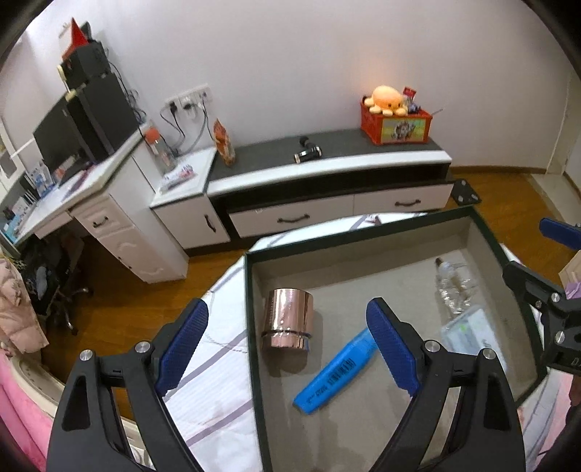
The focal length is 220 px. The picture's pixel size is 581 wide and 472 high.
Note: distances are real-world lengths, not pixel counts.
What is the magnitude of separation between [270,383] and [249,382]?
0.029 meters

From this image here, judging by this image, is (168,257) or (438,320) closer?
(438,320)

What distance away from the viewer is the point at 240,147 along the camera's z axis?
111.9 centimetres

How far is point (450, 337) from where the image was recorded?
0.148 m

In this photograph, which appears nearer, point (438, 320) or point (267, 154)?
point (438, 320)

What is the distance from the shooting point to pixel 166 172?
1.041 metres

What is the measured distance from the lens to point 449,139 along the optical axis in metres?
1.108

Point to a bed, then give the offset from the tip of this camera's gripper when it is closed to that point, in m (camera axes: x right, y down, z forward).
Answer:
(214, 367), offset (-0.074, 0.102, 0.072)

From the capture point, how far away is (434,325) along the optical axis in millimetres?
185

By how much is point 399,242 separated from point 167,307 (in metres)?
1.203

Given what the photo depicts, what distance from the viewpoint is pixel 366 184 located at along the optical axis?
981mm

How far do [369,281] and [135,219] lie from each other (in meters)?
0.944

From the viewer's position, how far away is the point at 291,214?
3.477 ft

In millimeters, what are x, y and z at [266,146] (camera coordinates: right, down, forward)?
(-94, -472, 1076)

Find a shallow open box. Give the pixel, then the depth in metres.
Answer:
(251,326), 0.175 metres

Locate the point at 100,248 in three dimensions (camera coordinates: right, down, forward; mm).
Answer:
(-1654, 86, 1497)

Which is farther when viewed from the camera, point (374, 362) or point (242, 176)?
point (242, 176)

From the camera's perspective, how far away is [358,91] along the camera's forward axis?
3.034ft

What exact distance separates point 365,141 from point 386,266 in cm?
94.8
